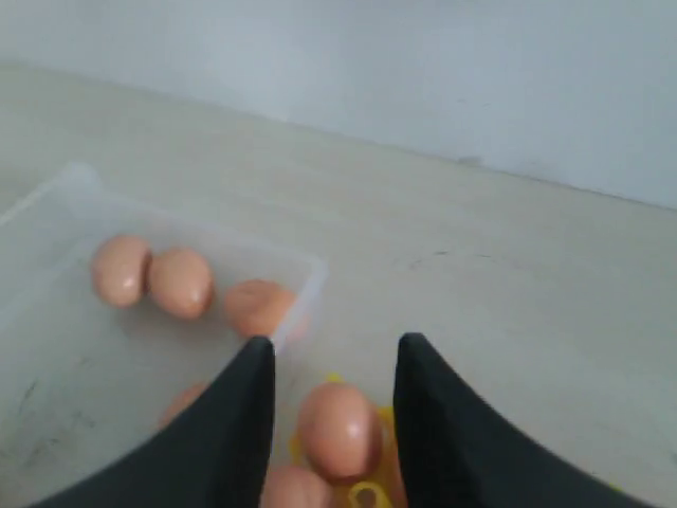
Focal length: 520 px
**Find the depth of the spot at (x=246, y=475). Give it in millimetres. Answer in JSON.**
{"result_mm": 84}

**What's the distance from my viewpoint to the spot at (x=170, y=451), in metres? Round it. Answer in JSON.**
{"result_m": 0.07}

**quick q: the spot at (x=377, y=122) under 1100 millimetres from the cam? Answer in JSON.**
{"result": true}

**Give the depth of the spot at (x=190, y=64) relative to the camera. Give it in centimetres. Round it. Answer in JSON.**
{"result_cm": 57}

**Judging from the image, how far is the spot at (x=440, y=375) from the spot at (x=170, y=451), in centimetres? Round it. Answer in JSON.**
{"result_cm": 5}

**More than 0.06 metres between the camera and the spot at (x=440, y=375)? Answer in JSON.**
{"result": true}

